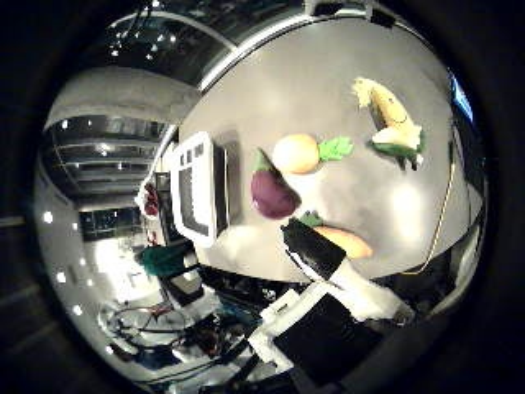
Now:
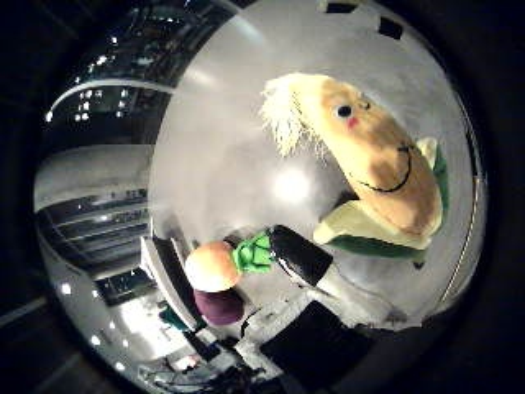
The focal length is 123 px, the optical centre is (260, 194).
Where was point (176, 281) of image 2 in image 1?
[217, 185]
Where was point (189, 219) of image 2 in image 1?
[260, 132]
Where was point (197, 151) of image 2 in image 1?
[294, 88]
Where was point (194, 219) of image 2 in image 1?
[268, 131]
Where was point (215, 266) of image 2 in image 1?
[313, 144]
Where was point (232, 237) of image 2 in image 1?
hidden
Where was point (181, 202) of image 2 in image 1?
[253, 119]
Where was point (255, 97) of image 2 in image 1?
[348, 80]
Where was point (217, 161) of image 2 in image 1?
[314, 98]
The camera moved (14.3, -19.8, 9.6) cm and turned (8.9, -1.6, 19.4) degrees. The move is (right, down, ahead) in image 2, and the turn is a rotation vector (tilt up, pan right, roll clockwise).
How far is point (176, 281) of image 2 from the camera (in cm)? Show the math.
Same point in image 1: (217, 185)
Lens distortion: too large to triangulate
Depth by eye ≈ 28.3 cm
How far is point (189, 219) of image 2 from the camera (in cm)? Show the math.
Same point in image 1: (260, 132)
Lens distortion: too large to triangulate
Depth by eye ≈ 30.0 cm
